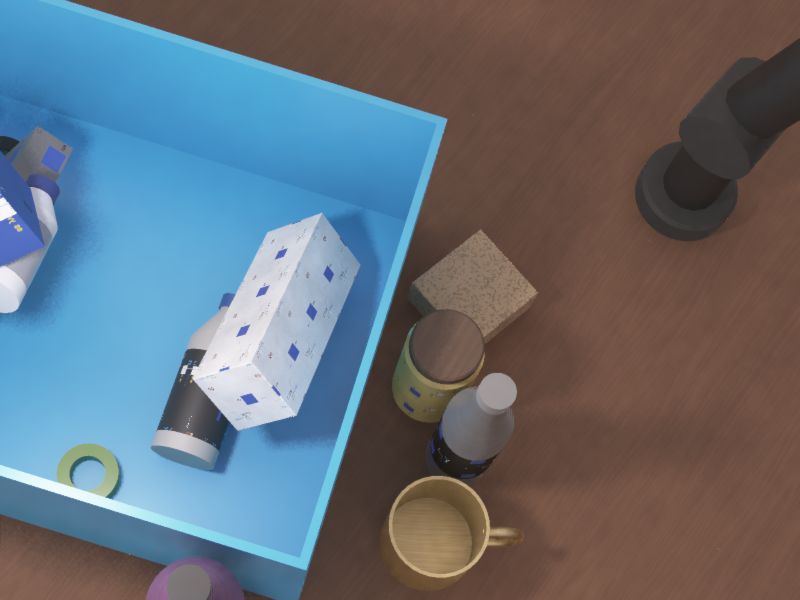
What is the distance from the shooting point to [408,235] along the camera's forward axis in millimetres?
1129

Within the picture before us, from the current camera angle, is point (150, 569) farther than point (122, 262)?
No

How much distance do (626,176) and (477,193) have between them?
0.520ft

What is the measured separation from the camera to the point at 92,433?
1266 millimetres

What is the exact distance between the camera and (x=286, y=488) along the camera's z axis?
1268 millimetres

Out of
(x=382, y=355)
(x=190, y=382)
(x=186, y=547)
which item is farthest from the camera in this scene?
(x=382, y=355)

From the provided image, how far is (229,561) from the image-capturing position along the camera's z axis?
1.101 meters

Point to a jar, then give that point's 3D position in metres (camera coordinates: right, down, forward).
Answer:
(437, 363), at (0.032, 0.055, 1.178)

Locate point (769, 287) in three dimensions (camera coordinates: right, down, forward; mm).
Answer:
(375, -13, 1390)

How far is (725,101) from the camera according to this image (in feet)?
3.974

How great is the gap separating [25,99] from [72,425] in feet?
1.106

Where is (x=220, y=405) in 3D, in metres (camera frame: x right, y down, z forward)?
(-0.155, 0.091, 1.178)

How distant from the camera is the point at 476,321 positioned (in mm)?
1298

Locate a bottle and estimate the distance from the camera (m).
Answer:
[473, 430], 1.134 m

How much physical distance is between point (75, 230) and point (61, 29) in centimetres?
21.3

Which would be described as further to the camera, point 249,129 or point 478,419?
point 249,129

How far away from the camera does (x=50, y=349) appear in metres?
1.289

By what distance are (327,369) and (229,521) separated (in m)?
0.171

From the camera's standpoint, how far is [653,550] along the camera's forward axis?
1.287 m
